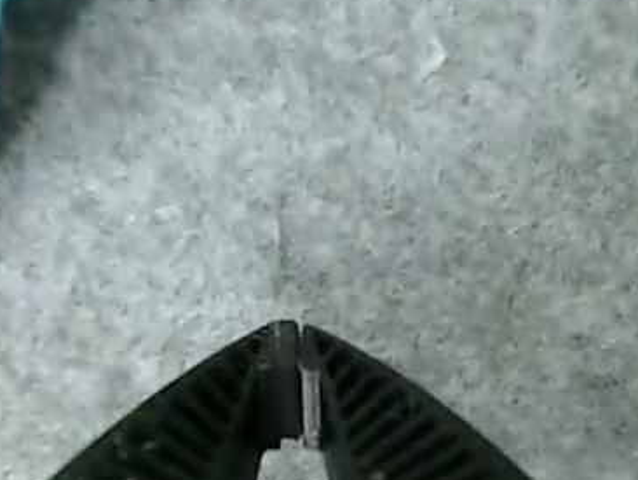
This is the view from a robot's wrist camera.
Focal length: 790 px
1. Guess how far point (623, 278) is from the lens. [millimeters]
131 mm, roughly.
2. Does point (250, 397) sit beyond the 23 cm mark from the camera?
No
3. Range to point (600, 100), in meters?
Approximately 0.125 m.
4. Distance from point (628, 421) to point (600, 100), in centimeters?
Around 5.4 cm.
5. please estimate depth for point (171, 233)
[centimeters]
Depth: 13.0 cm.
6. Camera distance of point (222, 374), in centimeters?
I'd say 11.5 cm.
